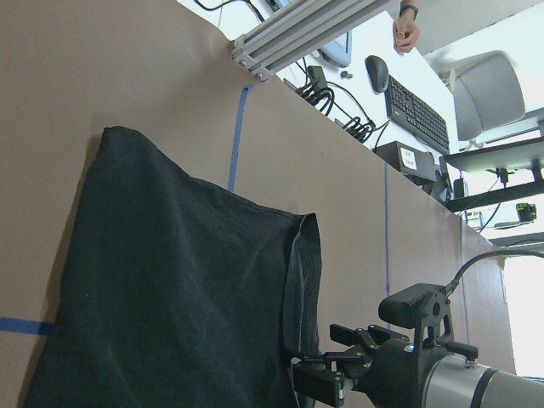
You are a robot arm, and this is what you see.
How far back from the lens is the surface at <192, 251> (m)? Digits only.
0.439
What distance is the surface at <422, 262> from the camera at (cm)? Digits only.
88.6
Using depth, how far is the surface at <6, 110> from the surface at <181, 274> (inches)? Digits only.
8.5
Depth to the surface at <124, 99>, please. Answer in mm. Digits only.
417
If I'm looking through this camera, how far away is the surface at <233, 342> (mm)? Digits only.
447
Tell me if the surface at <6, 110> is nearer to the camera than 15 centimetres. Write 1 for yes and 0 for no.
0
